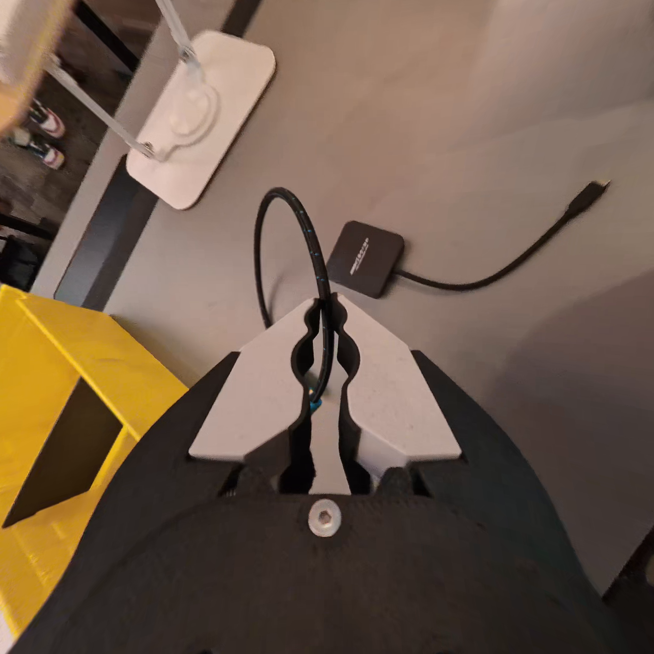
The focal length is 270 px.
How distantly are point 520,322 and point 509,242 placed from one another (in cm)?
6.8

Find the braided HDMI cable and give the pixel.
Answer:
[311,244]

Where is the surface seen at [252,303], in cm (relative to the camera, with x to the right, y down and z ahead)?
(-8.3, -2.6, 30.6)

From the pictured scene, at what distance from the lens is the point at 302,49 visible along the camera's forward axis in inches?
12.75

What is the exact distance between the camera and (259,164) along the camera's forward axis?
32.5cm

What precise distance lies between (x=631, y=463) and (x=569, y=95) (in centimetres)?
28.4

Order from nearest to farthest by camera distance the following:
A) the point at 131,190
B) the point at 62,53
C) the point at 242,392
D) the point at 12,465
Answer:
the point at 242,392 → the point at 12,465 → the point at 131,190 → the point at 62,53

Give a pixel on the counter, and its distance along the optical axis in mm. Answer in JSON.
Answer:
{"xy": [460, 106], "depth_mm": 253}

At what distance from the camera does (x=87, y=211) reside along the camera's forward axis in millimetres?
431

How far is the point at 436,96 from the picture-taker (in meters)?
0.262

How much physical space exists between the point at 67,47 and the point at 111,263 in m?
2.776

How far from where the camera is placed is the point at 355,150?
285mm

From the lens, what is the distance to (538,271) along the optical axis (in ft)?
0.713

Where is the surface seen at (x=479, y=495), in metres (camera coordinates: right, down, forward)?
(0.031, 0.034, 0.056)

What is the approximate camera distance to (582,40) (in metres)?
0.226

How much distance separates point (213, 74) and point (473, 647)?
52.7cm

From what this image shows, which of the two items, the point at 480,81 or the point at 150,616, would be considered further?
the point at 480,81

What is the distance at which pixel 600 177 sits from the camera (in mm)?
211

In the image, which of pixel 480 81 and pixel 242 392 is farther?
pixel 480 81
